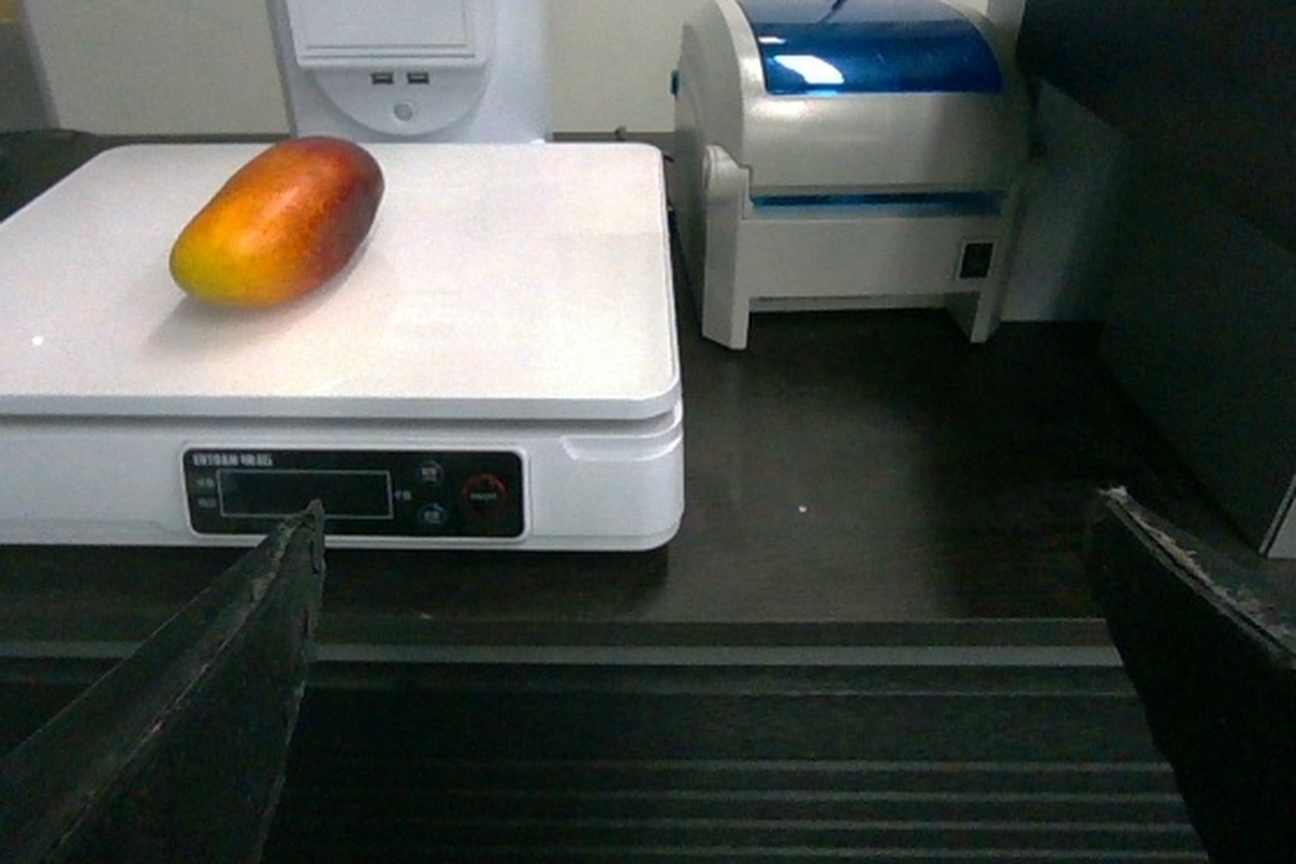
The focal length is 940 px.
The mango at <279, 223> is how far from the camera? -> 14.9 in
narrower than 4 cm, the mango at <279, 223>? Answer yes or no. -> No
